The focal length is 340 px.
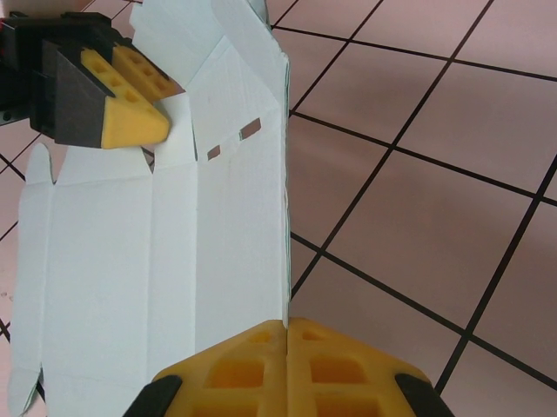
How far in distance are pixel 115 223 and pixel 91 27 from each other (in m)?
0.131

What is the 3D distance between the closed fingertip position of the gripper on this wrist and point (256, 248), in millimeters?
54

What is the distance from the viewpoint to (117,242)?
0.230 meters

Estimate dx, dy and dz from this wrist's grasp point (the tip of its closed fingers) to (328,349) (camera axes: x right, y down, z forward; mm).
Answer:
(9, -5, -20)

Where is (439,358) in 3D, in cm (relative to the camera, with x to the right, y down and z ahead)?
(8.9, 8.1, 19.0)

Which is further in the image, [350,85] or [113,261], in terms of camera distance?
[350,85]

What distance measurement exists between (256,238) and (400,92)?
0.705 ft

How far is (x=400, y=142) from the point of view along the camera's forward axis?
0.265 meters

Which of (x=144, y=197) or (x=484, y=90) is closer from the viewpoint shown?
(x=144, y=197)

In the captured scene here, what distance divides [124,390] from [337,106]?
268mm

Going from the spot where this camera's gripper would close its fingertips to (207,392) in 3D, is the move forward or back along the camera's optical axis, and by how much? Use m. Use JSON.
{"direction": "back", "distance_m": 0.034}

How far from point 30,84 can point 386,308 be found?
0.255 metres

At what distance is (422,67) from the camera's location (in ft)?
0.964

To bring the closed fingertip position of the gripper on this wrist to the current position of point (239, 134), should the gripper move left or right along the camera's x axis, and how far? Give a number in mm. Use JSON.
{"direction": "left", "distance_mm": 20}

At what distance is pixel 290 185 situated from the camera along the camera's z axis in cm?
27.7

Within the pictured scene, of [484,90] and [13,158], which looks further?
[13,158]

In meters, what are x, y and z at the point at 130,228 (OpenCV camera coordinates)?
(-0.097, 0.011, 0.225)

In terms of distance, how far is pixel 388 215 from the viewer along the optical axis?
0.239 metres

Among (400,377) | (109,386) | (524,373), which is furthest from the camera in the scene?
(109,386)

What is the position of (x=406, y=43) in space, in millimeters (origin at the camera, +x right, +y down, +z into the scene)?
(117, -155, 313)

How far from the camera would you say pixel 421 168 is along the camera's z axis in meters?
0.249

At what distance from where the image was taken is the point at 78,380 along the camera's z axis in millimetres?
233

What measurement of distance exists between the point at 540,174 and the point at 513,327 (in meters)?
0.103

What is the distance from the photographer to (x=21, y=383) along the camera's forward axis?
10.20 inches

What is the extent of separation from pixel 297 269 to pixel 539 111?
205mm

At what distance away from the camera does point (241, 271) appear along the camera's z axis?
0.150m

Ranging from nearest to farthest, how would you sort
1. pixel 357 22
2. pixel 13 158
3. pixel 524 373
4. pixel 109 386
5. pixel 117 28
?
pixel 524 373 < pixel 109 386 < pixel 357 22 < pixel 13 158 < pixel 117 28
